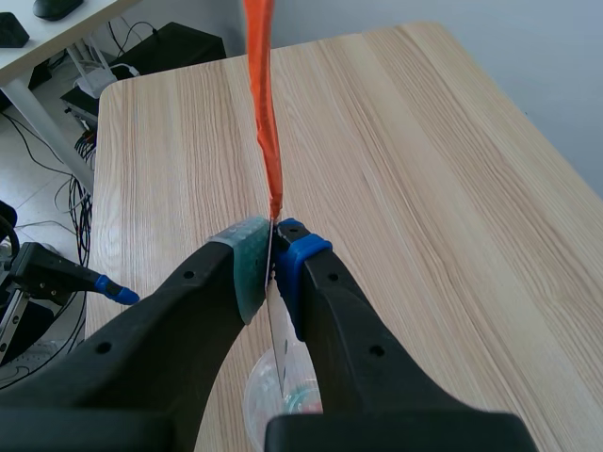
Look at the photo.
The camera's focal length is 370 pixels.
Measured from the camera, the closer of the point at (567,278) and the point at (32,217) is the point at (567,278).
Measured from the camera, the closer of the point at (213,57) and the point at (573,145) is the point at (573,145).
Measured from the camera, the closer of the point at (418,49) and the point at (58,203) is the point at (418,49).
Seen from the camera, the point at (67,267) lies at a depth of 29.0 centimeters.
